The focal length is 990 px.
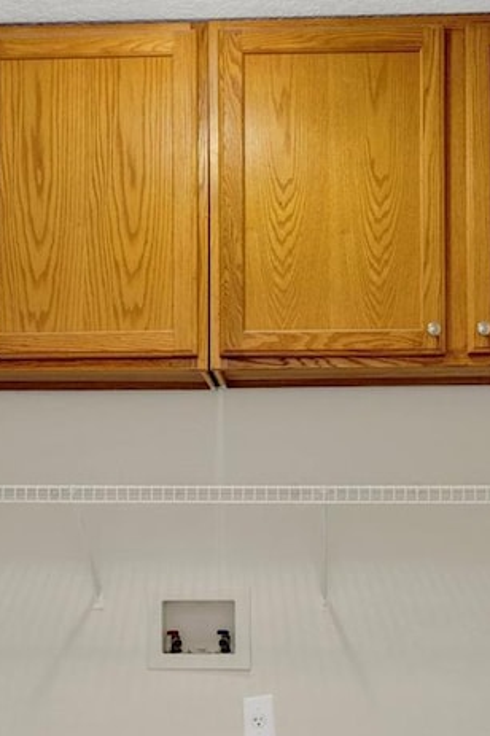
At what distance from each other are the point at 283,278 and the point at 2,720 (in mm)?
1325

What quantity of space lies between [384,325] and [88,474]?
862 mm

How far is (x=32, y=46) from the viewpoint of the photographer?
2.25 m

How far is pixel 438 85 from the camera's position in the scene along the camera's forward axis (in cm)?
223

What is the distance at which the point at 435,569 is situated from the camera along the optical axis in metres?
2.48

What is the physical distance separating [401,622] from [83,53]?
60.8 inches

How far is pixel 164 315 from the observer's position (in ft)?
7.15

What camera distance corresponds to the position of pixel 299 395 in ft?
8.30

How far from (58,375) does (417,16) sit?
1.12 meters

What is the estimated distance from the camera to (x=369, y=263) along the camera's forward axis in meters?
2.18

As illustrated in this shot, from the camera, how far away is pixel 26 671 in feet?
8.07

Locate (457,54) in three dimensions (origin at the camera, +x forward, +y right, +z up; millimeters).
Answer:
(2242, 458, 672)

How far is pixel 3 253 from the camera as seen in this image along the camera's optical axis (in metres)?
2.20

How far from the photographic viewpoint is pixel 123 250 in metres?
2.20

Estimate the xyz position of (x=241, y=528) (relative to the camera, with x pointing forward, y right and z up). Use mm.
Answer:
(2500, -10, -412)

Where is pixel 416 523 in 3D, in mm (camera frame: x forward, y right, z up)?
(2498, 434, -398)

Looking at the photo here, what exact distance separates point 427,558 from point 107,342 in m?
0.98

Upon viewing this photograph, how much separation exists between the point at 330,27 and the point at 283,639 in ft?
4.74
